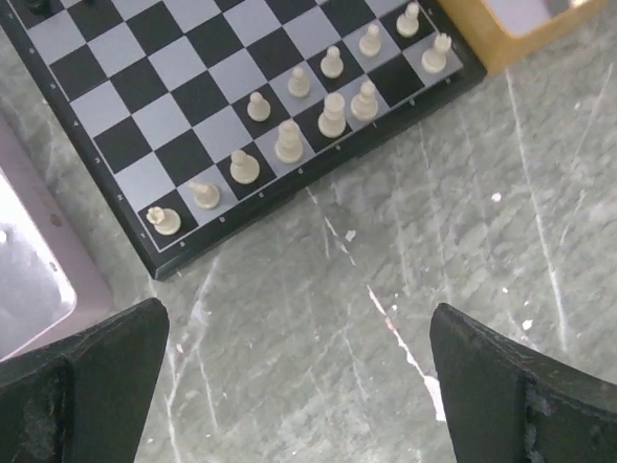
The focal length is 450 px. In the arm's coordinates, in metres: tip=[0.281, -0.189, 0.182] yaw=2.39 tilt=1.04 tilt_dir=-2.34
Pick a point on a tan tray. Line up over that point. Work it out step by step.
Tan tray: at (506, 26)
Where the gripper would land: (299, 316)
Gap right in the image: about 0.148 m
Gap up in the image: about 0.211 m
Image right, in the arm's axes = (cos(yaw), sin(yaw)) = (cos(2.39), sin(2.39)) = (-0.731, 0.683)
Image up, in the arm's axes = (-sin(yaw), cos(yaw)) = (-0.683, -0.731)
Move = gap right * image right + gap up * image up = 0.148 * (-0.731, 0.683) + 0.211 * (-0.683, -0.731) = (-0.252, -0.053) m
Goal = tip + move = (0.281, -0.189) + (-0.252, -0.053) = (0.029, -0.242) m
Distance to move = sqrt((-0.252)^2 + (-0.053)^2) = 0.258 m
Lined up before the move (within 0.02 m)? 0.258 >= 0.02, so no
